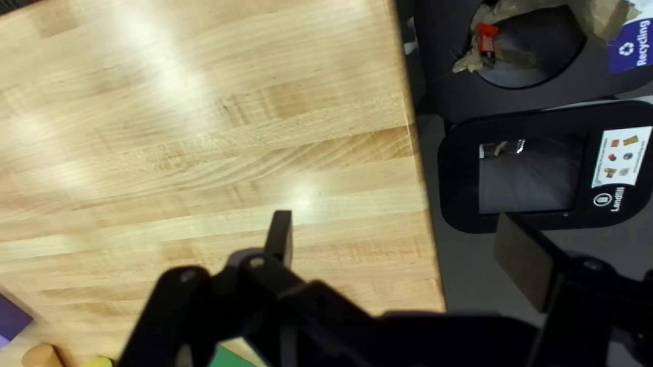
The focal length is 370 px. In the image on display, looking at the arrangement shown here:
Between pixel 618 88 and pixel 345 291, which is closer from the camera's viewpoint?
pixel 345 291

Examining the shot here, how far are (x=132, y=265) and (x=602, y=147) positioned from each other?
32.25 inches

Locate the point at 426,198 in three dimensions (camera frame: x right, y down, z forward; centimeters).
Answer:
(8.4, 1.2, 31.7)

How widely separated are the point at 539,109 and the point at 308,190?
584 millimetres

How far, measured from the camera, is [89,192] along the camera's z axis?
377mm

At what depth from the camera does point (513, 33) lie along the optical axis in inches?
31.12

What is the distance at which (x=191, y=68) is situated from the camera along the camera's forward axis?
0.957 feet

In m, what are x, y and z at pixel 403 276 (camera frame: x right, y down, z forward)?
(0.074, 0.089, 0.360)

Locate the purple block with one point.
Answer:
(11, 319)

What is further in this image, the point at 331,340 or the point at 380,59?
the point at 380,59

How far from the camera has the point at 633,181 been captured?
74.3cm

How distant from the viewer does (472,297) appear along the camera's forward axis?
1287 millimetres

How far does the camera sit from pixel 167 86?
303mm

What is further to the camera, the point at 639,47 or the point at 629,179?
the point at 629,179

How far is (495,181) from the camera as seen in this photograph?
0.945 metres

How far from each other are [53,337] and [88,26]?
1.536ft

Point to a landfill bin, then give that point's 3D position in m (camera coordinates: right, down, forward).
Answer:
[459,204], at (0.298, 0.047, 0.840)

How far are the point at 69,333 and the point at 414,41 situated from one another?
2.415ft

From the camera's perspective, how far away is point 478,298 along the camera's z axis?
1287 mm
